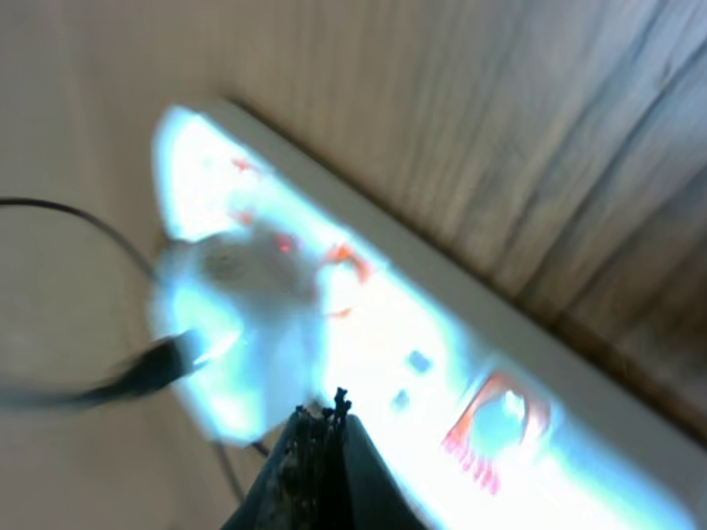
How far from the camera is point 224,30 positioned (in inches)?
7.02

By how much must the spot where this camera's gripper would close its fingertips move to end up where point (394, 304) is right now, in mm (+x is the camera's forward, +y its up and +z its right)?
(31, 24, 14)

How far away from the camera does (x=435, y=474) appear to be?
13.3 centimetres

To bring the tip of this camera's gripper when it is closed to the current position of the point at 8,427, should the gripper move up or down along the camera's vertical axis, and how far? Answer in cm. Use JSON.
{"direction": "down", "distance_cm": 17.4}

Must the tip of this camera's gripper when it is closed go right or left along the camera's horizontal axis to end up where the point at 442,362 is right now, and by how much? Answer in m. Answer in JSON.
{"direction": "right", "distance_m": 0.026}

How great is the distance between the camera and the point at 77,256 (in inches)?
19.57

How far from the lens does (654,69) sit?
8.6 centimetres

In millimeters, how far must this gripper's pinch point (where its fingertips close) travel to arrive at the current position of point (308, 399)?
67

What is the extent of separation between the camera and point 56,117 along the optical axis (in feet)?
1.298

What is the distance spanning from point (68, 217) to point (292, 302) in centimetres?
42.1

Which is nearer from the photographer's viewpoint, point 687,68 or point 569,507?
point 687,68

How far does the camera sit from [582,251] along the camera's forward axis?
0.354ft

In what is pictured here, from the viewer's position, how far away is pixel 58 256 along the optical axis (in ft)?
1.582

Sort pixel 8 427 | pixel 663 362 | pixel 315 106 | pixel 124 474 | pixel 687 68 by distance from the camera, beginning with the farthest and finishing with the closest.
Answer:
pixel 124 474
pixel 8 427
pixel 315 106
pixel 663 362
pixel 687 68

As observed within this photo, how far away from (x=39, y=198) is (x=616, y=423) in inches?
19.16

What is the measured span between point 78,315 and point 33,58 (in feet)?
0.993

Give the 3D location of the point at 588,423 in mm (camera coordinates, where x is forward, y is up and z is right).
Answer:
(99, -32, 48)

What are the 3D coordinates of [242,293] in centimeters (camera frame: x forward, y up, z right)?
(13.2, -0.8, -3.1)

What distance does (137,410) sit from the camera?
0.751 m

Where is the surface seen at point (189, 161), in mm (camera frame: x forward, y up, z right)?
(184, 41, -64)

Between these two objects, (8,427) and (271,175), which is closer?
(271,175)

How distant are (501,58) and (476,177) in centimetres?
2.8

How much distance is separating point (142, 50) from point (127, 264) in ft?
0.849

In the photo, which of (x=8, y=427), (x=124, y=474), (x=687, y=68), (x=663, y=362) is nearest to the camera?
(x=687, y=68)

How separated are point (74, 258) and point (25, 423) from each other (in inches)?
10.71

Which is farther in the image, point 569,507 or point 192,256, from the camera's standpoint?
point 192,256

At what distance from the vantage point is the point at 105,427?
723 millimetres
